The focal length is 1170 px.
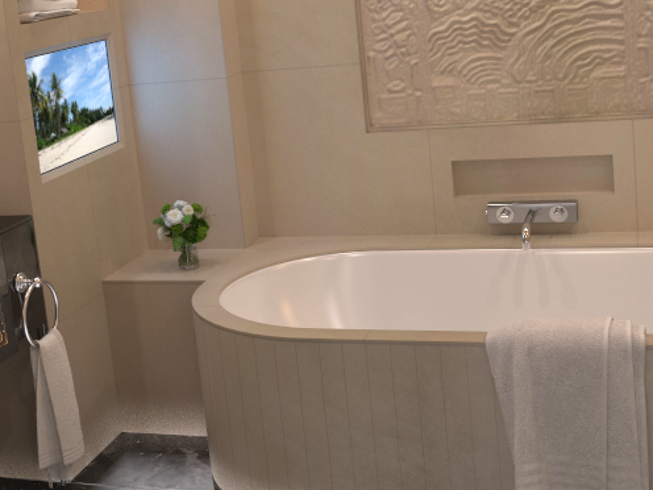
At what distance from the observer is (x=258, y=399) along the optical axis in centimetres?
322

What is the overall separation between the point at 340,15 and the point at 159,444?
1546 millimetres

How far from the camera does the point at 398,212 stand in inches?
160

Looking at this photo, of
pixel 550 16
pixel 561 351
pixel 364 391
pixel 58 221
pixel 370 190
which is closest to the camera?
pixel 561 351

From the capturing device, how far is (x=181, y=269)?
3.86 meters

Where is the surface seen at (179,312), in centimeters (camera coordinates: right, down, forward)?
(-48, 22, 378)

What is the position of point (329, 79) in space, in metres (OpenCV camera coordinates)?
(0.01, -0.56, 3.99)

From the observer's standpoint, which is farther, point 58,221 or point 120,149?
point 120,149

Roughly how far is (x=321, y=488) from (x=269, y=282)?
33.5 inches

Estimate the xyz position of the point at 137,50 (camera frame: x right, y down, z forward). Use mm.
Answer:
(-654, -674, 3985)

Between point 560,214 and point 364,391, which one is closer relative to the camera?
point 364,391

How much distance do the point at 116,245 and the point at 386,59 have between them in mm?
1109

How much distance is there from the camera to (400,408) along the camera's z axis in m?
3.08

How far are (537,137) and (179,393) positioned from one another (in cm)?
143

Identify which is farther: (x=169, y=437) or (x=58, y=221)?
(x=169, y=437)

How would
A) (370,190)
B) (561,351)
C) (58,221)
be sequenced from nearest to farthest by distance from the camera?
(561,351), (58,221), (370,190)

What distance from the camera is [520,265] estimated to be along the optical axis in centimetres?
381

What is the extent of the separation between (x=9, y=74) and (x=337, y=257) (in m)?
1.27

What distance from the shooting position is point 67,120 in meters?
3.64

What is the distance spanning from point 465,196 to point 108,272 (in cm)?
122

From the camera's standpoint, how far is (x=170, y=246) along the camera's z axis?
385 cm

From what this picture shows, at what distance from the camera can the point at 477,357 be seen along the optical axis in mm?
2986

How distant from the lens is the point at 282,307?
3.87 meters
